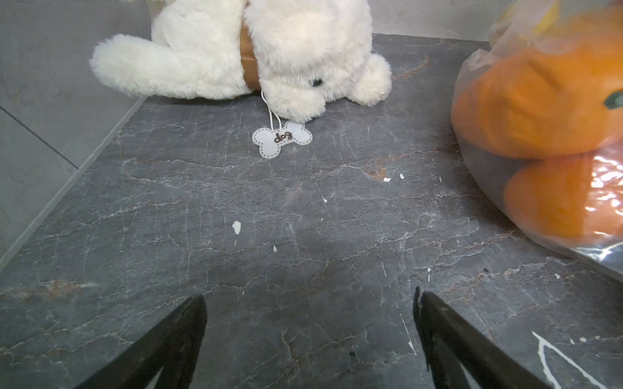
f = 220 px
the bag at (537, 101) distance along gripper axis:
6.1 cm
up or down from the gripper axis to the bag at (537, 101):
up
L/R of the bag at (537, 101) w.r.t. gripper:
right
